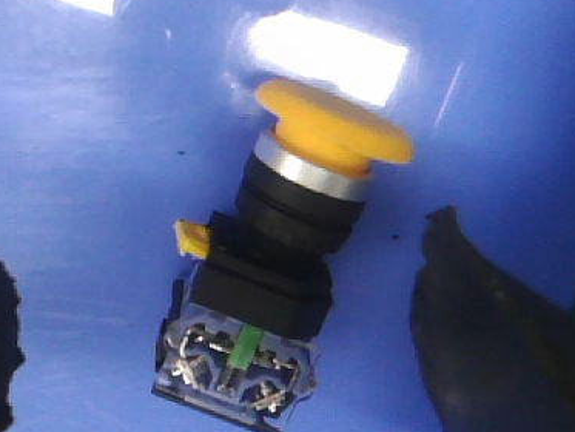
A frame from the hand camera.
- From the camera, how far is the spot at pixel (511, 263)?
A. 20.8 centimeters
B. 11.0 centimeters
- A.
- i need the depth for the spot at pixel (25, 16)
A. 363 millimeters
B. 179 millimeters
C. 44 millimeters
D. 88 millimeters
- B.
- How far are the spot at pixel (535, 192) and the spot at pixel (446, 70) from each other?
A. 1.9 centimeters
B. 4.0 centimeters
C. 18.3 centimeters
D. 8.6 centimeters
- B.
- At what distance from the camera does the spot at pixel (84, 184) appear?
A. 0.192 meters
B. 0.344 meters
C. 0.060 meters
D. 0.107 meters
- A.
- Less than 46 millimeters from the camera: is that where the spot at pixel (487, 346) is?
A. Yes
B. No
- B.
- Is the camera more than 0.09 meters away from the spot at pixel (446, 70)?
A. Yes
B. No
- A.
